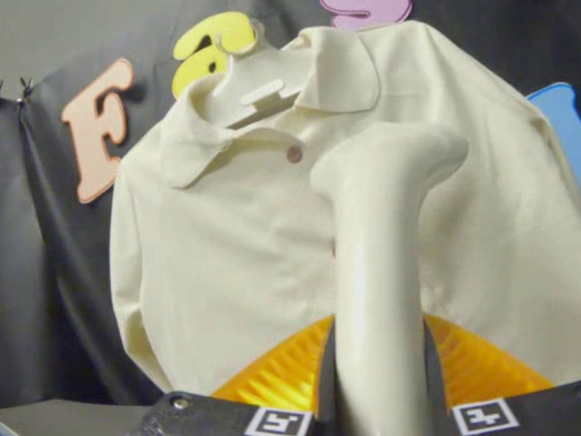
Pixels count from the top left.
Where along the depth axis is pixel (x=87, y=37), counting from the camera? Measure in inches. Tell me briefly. 72.4 in, roughly.
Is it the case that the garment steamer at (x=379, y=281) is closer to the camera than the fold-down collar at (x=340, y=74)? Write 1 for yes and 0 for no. 1
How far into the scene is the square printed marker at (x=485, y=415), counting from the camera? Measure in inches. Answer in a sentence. I'd say 2.5 in.
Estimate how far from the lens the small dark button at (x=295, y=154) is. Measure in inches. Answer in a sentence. Its depth is about 11.9 in.
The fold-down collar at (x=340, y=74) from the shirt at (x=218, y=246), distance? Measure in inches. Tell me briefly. ~8.2 in
